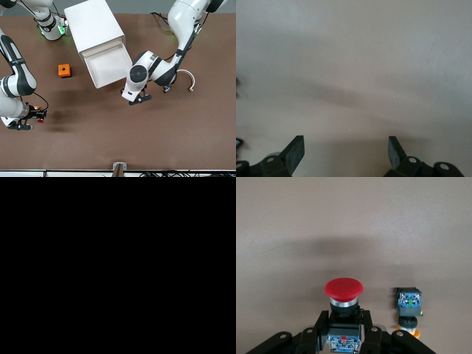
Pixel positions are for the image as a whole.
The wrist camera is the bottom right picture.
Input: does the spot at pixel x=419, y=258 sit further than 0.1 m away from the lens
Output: yes
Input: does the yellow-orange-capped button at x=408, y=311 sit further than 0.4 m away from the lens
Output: no
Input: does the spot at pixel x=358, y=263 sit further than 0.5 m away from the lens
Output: no
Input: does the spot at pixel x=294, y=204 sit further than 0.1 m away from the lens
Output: yes
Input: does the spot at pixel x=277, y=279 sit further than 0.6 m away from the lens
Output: no
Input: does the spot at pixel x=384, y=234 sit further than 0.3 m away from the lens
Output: no
